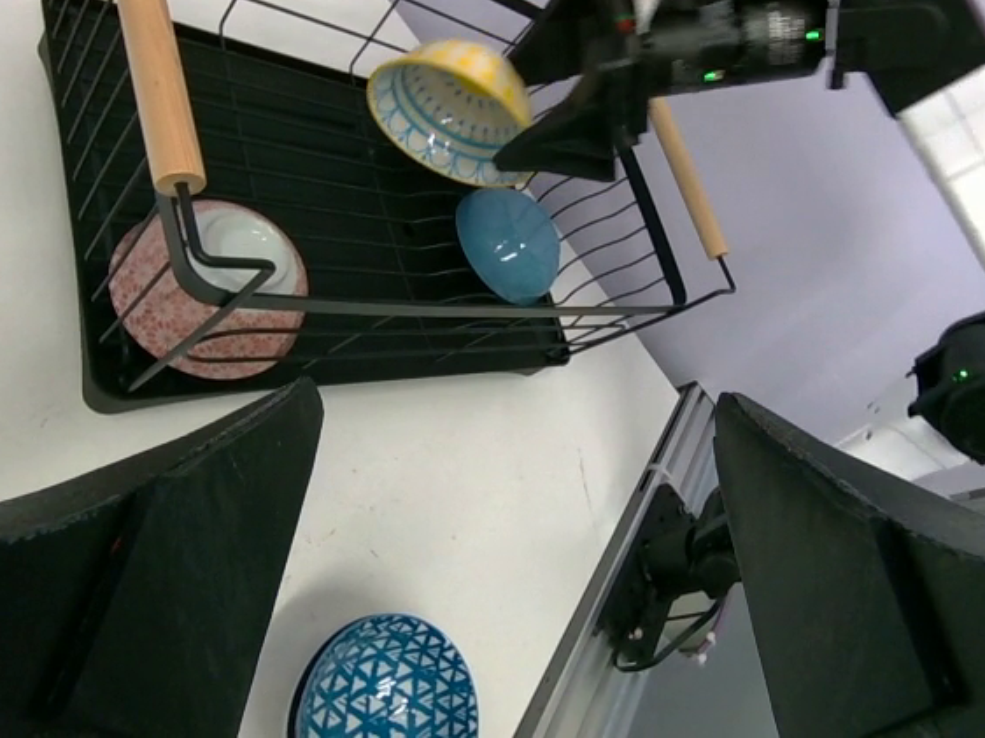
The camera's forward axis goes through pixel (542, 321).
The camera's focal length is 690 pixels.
(1) Compute the position of the wooden handle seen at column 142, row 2 relative to the camera in meters. Axis convention: x right, y down, z forward.
Solution: (-0.163, -0.131, 0.278)
